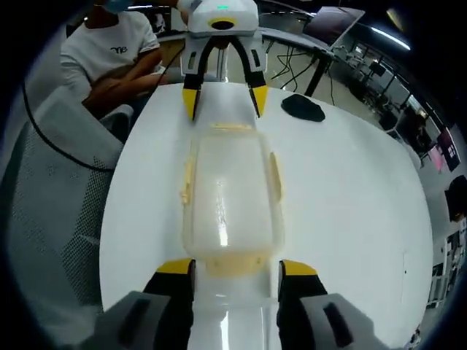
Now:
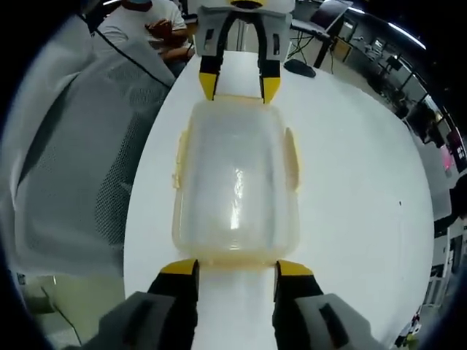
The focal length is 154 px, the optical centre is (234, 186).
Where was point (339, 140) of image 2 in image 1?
[357, 240]
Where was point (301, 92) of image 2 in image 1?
[311, 161]
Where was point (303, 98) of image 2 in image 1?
[316, 174]
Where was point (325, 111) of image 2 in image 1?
[343, 191]
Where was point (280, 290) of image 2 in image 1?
on the gripper
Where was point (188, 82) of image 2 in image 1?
[135, 161]
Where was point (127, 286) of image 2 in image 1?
out of view
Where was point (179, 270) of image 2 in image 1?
on the gripper
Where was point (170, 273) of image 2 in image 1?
on the gripper
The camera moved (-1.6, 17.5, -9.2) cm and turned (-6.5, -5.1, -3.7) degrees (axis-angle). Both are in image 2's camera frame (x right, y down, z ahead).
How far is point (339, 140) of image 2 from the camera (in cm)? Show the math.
Same point in image 1: (357, 240)
Lens distortion: too large to triangulate
Estimated depth ≈ 25.5 cm
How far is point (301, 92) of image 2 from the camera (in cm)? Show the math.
Same point in image 1: (311, 161)
Lens distortion: too large to triangulate
Estimated depth ≈ 29.9 cm
